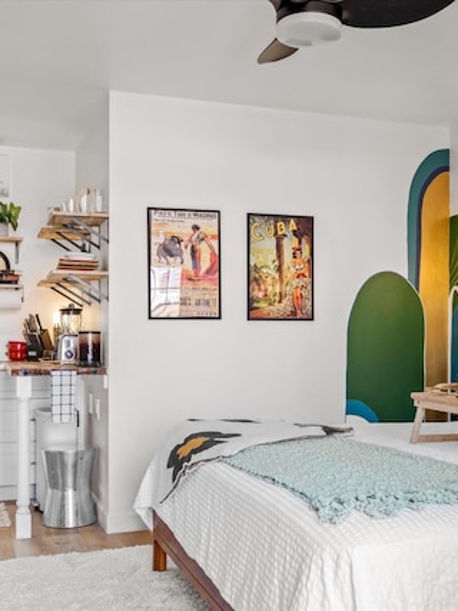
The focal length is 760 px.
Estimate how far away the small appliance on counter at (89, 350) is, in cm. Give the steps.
Edge pixels: (89, 330), (89, 366)
True size ≈ 22.4 cm
Size in the image = 366 - 330 = 36 px
Distance from the camera = focal length * true size / size in the image = 760 * 22.4 / 36 = 472.9 cm
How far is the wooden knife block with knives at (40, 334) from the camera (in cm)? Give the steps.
Edge pixels: (33, 313), (42, 358)
True size ≈ 34.4 cm
Size in the image = sqrt((42 - 33)^2 + (358 - 313)^2) = 46 px
Distance from the camera = focal length * true size / size in the image = 760 * 34.4 / 46 = 568.3 cm
